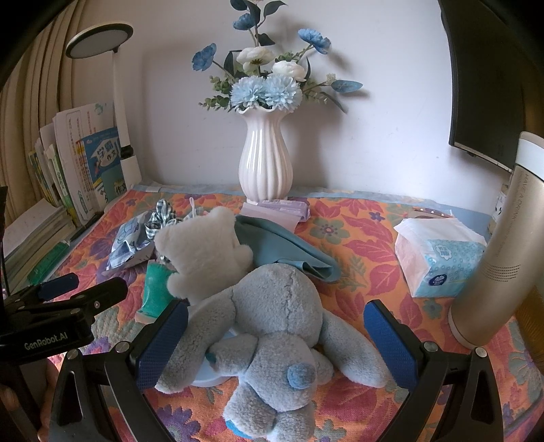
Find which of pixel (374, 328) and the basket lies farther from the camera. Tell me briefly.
No basket in view, so I can't say.

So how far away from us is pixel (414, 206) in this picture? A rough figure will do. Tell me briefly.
Pixel (414, 206) sits about 0.34 m away.

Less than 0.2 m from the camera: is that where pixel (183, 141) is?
No

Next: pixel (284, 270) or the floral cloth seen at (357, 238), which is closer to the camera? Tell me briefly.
That's pixel (284, 270).

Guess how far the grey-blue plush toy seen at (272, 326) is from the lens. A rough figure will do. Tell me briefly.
Somewhere near 0.12 m.

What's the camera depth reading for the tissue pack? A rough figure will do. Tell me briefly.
Close to 0.15 m.

